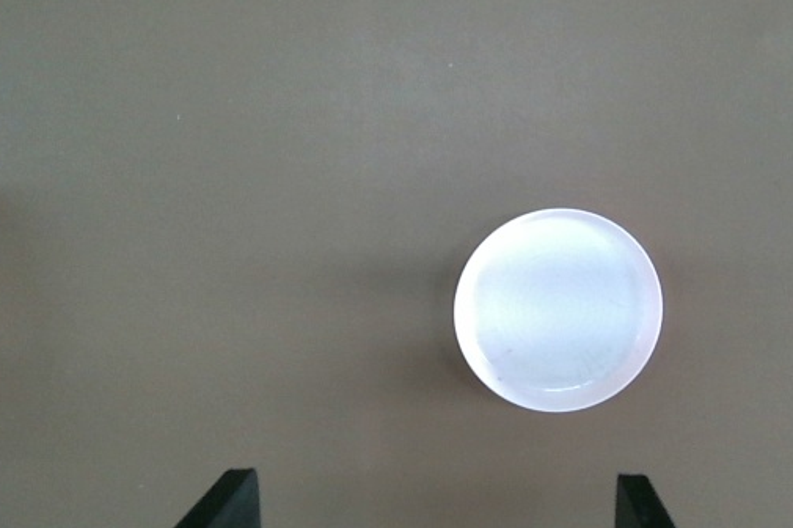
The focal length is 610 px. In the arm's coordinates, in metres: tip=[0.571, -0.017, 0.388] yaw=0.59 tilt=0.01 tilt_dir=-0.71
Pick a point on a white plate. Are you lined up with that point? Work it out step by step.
White plate: pixel (558, 296)
Where the gripper would land: (464, 280)
Error right in the picture ~ 0.084 m
Error up in the picture ~ -0.018 m
Picture right, in the arm's axes = (cos(yaw), sin(yaw)) = (cos(0.59), sin(0.59)) = (0.831, 0.556)
Picture up, in the arm's axes = (-sin(yaw), cos(yaw)) = (-0.556, 0.831)
Move = error right * picture right + error up * picture up = 0.084 * (0.831, 0.556) + (-0.018) * (-0.556, 0.831) = (0.080, 0.032) m
Target = tip + move = (0.571, -0.017) + (0.080, 0.032) = (0.651, 0.015) m
Length of the move = sqrt(0.080**2 + 0.032**2) = 0.086 m
Lined up (within 0.02 m)? 0.086 >= 0.02, so no
